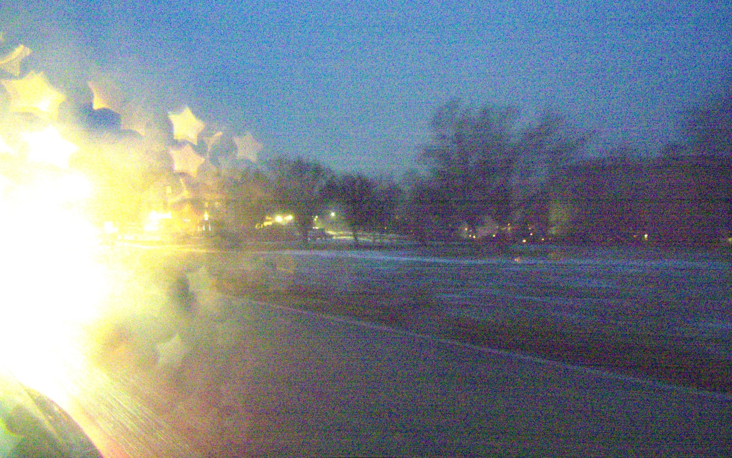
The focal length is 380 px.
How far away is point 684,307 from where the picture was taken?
628 centimetres

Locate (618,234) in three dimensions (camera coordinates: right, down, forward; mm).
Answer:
(41488, 1060, 61081)

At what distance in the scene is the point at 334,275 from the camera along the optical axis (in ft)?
39.1

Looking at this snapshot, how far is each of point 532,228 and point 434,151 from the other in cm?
5486

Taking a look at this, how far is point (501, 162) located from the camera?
19.3m

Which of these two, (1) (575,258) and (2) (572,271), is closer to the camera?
(2) (572,271)

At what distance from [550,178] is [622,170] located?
51.7m

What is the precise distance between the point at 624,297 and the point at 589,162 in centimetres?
1526

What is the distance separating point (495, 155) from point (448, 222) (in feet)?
70.9

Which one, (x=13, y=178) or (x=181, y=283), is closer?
(x=181, y=283)

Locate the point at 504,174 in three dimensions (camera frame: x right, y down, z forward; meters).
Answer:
(8.18, -2.92, 21.56)

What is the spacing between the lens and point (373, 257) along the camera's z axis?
2200 cm

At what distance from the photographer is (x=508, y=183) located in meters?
22.6

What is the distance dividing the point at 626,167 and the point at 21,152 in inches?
3895

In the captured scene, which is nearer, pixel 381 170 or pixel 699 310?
pixel 699 310

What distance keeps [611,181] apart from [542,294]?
223 feet

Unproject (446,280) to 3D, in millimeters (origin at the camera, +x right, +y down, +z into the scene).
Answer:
(2298, 1373, 10161)

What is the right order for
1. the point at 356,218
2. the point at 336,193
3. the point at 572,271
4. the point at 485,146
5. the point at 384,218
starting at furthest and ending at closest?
the point at 356,218 > the point at 336,193 > the point at 384,218 > the point at 485,146 > the point at 572,271

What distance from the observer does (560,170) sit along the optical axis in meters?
21.8

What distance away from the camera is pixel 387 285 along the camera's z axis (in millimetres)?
9527

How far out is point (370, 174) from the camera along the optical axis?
106 feet

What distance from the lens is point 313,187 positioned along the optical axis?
120 ft

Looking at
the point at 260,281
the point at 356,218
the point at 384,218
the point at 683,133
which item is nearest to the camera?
the point at 260,281
